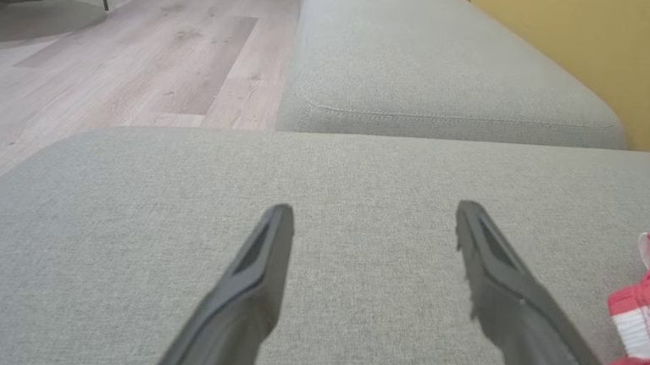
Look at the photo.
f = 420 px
Comparing how far the point at (40, 235) and the point at (275, 19) are from the camera, the nearer is the point at (40, 235).
Looking through the camera, the point at (477, 32) is about 89.0 cm away.
The camera depth at the point at (64, 38) is 180.1 cm.
Measured in 3D, the distance from the point at (40, 235) to the point at (236, 295) is 29.1 cm.
The camera sees the point at (375, 6) at a depth of 101.6 cm.
As the crow flies, the point at (64, 38) to the point at (375, 6) is 143.8 cm.
The estimated distance from the point at (477, 32) to the point at (275, 19) is 162.7 cm.
The point at (327, 329) sits deeper in the scene than the point at (236, 295), by 15.6 cm.
